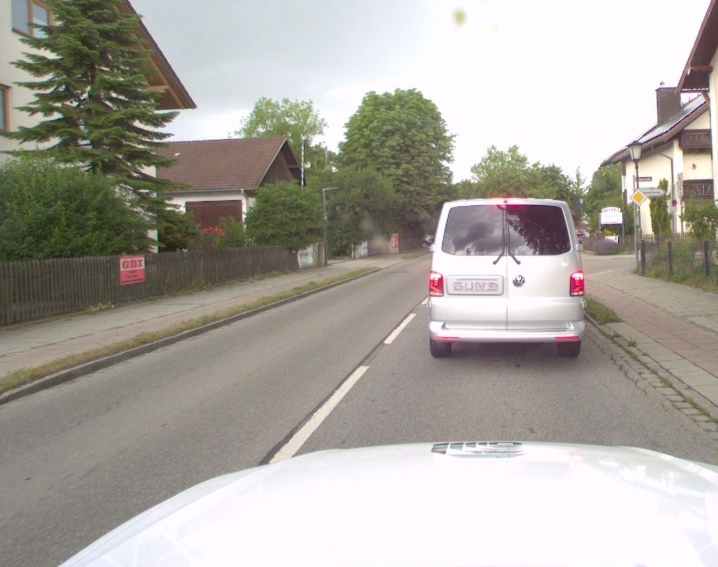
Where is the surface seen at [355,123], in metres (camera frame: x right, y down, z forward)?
(-0.05, -13.91, 48.58)

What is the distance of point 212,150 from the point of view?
42966 mm

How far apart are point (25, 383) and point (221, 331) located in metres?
3.41

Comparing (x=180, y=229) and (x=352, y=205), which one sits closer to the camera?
(x=180, y=229)

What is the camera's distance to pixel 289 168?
149 feet

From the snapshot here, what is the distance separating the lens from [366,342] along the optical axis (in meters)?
8.12

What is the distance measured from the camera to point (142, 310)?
1251 cm

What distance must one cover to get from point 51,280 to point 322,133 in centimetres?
3753

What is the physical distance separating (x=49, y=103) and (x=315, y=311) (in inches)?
338

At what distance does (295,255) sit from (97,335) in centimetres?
1461

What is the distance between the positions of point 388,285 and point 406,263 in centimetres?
1311

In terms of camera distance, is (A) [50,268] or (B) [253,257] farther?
(B) [253,257]

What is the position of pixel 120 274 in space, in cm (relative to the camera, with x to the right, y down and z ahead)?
(-488, -26, 1311)

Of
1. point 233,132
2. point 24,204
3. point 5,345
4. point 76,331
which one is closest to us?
point 5,345

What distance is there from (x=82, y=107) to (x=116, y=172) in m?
2.12

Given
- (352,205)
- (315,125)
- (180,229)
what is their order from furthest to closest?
1. (315,125)
2. (352,205)
3. (180,229)

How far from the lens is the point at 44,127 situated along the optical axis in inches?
564

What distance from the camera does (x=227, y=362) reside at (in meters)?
7.33

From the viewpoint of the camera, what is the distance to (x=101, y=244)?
13.1 meters

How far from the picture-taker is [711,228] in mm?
12990

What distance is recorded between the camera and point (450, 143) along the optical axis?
48555mm

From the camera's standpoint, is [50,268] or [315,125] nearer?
[50,268]

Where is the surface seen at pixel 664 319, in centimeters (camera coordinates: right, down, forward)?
(505, 61, 842)
